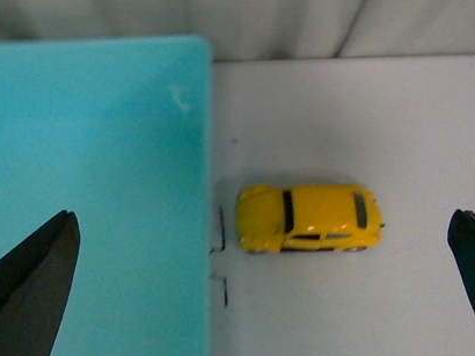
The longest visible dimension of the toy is 102 mm.
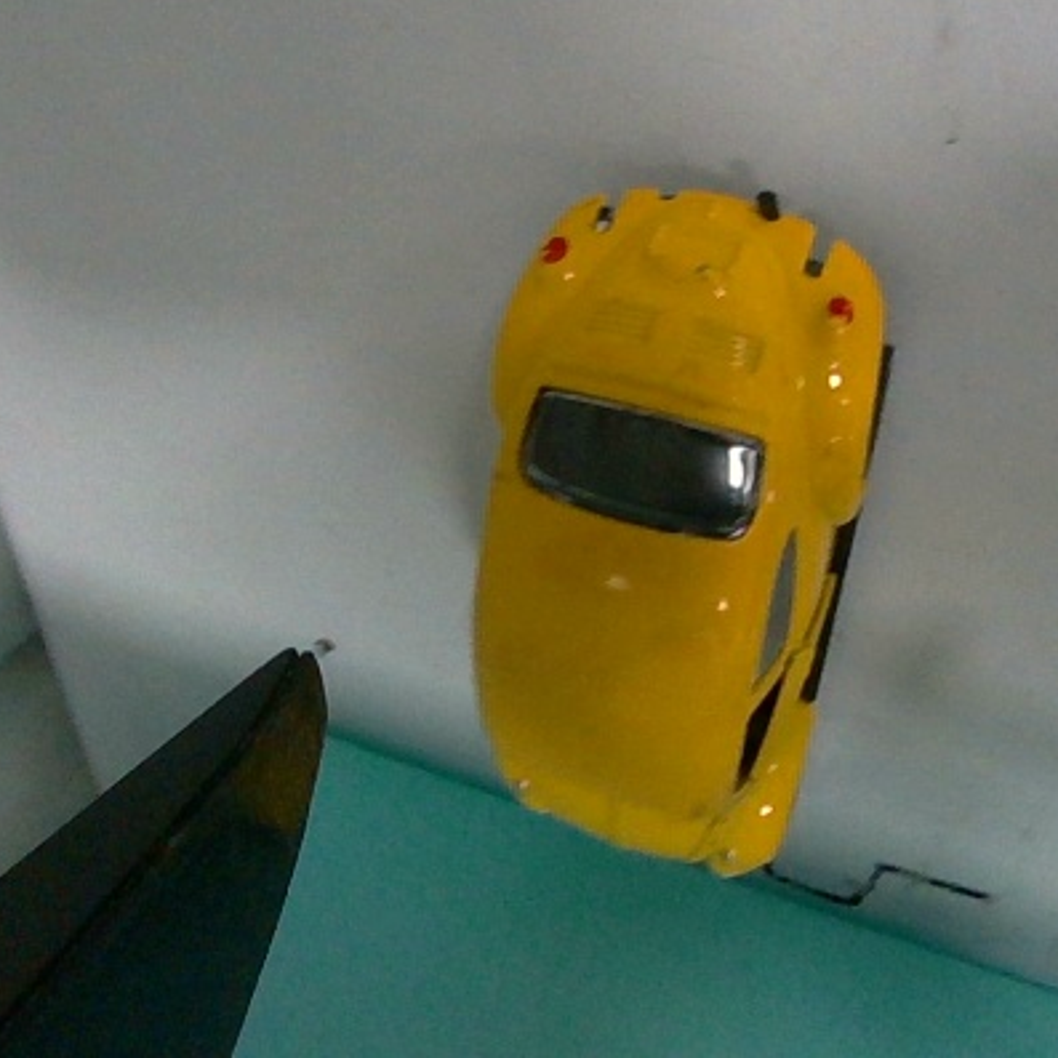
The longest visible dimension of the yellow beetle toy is 76 mm.
